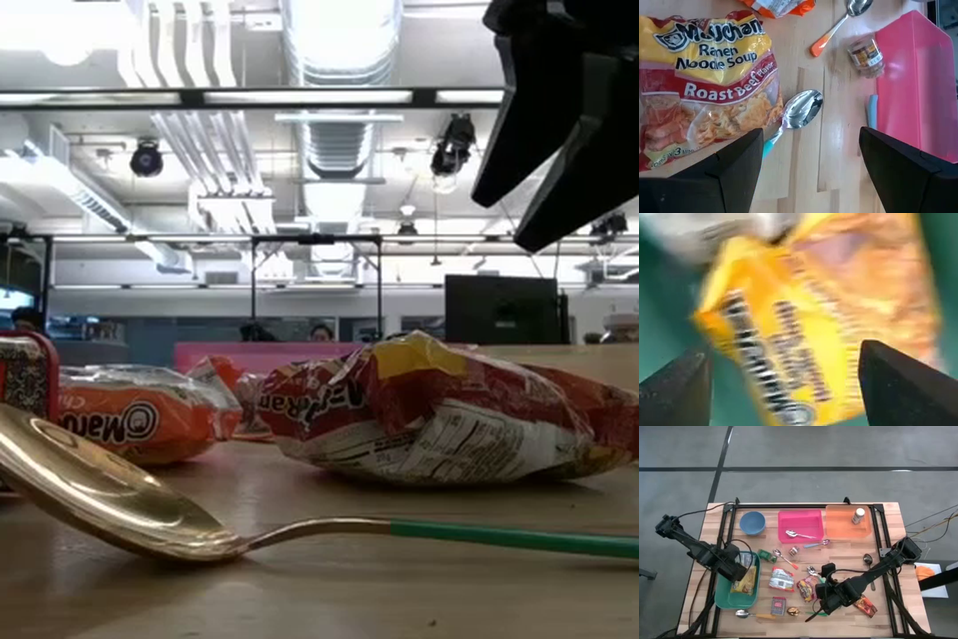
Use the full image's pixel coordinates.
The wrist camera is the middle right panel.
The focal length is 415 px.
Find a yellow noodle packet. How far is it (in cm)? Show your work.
Position in the image: (834, 309)
Endpoints: (735, 363), (924, 248)
Span in pixels = √((924 − 735)² + (363 − 248)²) = 221 px
Physical span ≈ 11.5 cm
Distance = focal length × physical span / span in pixels = 415 × 11.5 / 221 = 21.6 cm
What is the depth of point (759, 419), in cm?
27.1
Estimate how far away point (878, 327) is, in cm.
22.0
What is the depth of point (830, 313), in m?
0.21
